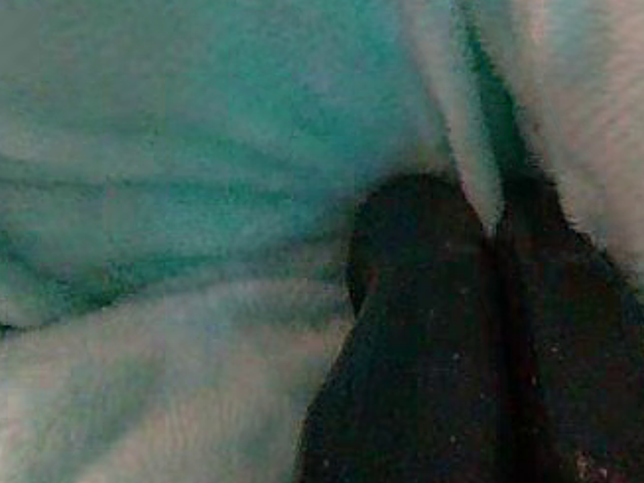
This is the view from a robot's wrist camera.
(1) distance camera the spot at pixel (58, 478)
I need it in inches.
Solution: 3.3 inches
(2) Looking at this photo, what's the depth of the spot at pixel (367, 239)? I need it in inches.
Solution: 3.4 inches
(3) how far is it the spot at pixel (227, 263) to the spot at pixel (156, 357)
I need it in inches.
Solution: 0.5 inches
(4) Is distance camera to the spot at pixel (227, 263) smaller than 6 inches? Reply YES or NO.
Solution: YES
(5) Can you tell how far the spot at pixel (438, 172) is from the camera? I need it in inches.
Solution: 3.5 inches
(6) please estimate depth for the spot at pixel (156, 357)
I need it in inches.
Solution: 3.5 inches
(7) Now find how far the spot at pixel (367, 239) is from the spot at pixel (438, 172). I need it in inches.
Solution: 0.5 inches
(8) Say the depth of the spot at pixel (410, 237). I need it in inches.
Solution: 3.2 inches
